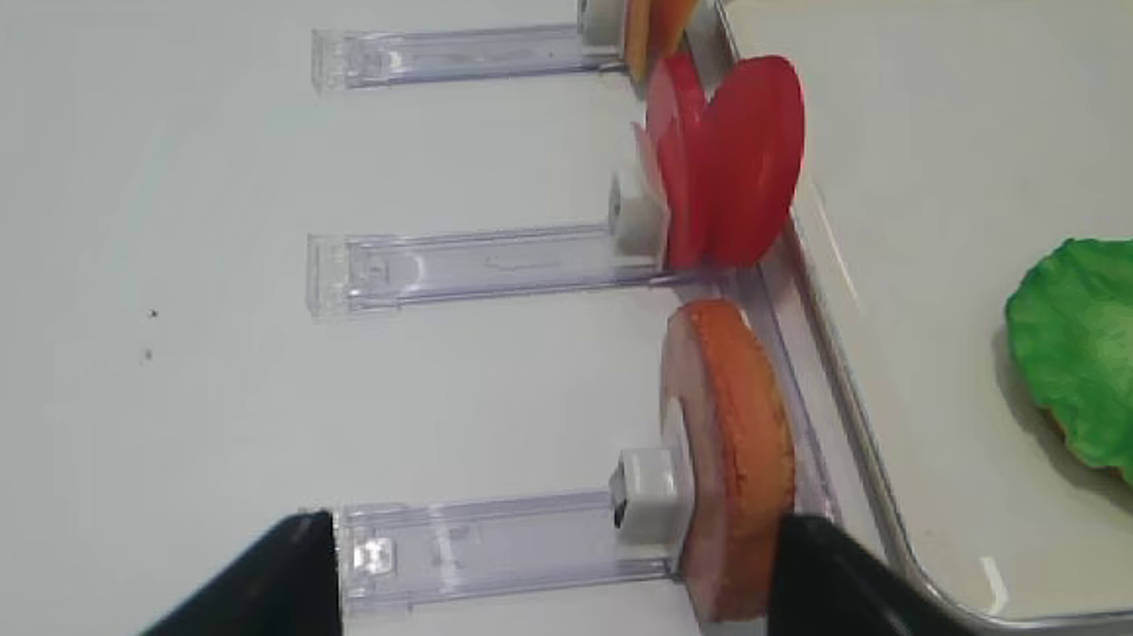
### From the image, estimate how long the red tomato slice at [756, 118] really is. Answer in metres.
Approximately 0.077 metres.

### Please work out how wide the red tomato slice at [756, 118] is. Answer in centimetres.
That'd be about 3.5 centimetres.

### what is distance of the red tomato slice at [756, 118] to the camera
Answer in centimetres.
That's 34.1 centimetres.

